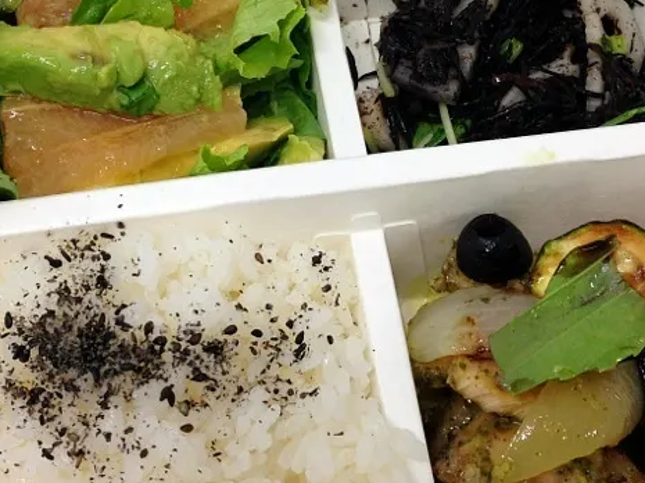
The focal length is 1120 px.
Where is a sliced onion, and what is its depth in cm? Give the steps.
Location: (570, 424)
Opposite edges: (493, 472), (640, 379)
Size in the image = sqrt((640 - 493)^2 + (472 - 379)^2) = 174 px
True size: about 3.8 cm
Depth = focal length * true size / size in the image = 1120 * 3.8 / 174 = 24.5 cm
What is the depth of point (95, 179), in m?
0.259
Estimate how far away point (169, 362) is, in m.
0.248
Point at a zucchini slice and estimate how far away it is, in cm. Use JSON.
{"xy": [627, 260], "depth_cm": 25.7}
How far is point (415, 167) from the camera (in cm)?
25.8
